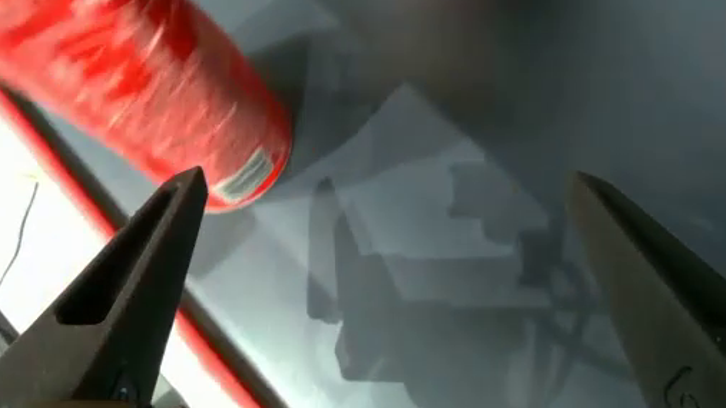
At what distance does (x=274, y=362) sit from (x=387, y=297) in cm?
5.8

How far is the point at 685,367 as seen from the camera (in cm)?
7.8

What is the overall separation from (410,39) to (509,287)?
0.135m

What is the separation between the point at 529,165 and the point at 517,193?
0.63 inches

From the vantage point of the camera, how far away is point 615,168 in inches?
8.93

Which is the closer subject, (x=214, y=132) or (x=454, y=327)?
(x=214, y=132)

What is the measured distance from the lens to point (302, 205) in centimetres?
22.3

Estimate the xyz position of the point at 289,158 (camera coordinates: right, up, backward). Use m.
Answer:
(-0.036, 0.023, -0.229)

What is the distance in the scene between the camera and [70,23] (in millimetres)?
107

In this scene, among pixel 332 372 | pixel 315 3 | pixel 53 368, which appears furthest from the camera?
pixel 315 3

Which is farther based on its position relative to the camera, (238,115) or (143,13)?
(238,115)

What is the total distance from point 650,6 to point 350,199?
0.623 ft

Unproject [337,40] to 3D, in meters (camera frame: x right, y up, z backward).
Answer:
(-0.014, 0.087, -0.246)

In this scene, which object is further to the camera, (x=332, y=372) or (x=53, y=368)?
(x=332, y=372)

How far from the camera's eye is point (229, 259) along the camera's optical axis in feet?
0.708

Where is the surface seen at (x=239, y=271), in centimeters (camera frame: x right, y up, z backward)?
(-5.7, -3.1, -21.5)

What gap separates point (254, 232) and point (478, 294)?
0.352 feet

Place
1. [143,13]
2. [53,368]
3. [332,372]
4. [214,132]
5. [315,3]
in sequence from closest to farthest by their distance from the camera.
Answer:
[53,368] → [143,13] → [214,132] → [332,372] → [315,3]

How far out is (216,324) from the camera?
0.211 meters

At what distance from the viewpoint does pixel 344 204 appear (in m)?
0.223

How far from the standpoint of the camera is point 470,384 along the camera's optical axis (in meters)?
0.202

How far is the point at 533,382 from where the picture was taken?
0.202 metres

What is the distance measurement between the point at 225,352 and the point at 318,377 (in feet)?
0.142
